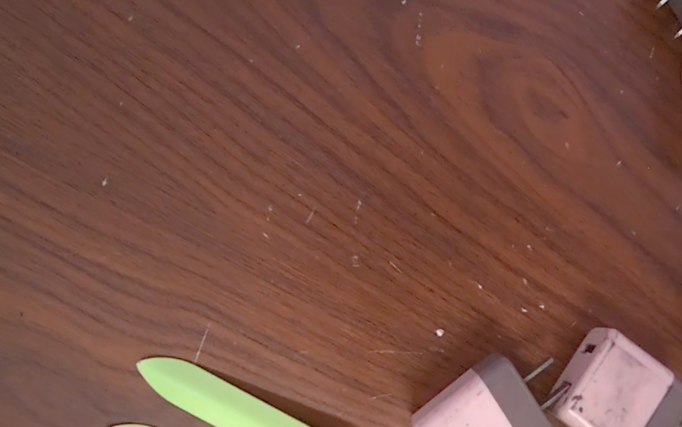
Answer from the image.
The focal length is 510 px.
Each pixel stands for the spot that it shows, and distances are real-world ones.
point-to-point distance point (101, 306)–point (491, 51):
178 mm
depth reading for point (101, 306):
215 mm
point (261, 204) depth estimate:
217 mm
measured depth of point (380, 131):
219 mm
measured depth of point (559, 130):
214 mm
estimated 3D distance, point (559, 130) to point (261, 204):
127 mm
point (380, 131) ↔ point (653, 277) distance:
134 mm
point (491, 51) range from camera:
220 mm
